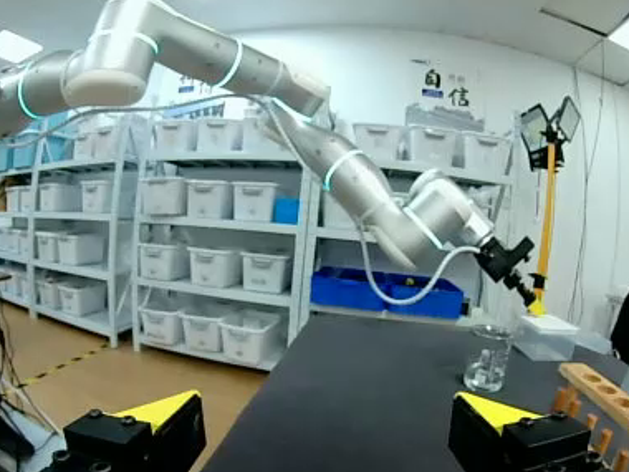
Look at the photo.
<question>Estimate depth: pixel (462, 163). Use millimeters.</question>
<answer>1902 mm</answer>
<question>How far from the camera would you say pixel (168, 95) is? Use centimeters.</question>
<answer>270.1 cm</answer>
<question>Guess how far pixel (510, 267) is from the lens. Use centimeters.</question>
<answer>61.6 cm</answer>
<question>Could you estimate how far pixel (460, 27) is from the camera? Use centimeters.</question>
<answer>216.9 cm</answer>
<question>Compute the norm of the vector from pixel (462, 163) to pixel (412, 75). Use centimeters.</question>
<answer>91.5 cm</answer>
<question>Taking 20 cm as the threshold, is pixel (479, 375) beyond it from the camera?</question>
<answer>yes</answer>
